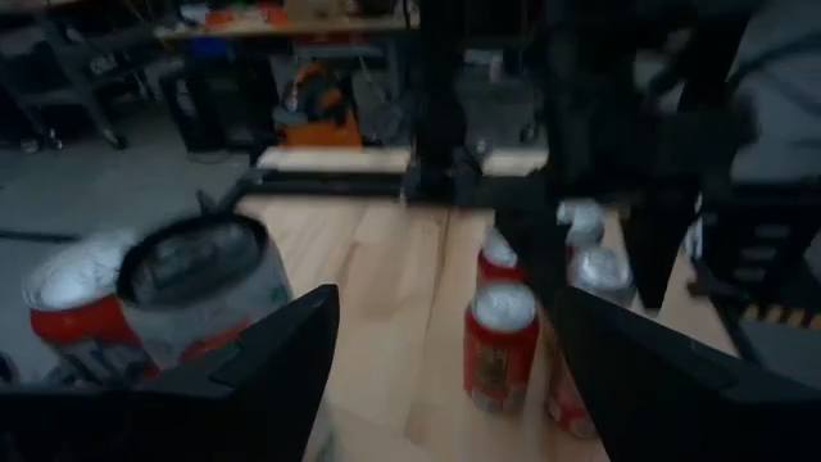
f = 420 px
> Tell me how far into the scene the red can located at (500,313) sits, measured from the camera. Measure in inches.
about 13.7 in
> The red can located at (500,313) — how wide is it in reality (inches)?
about 2.4 in
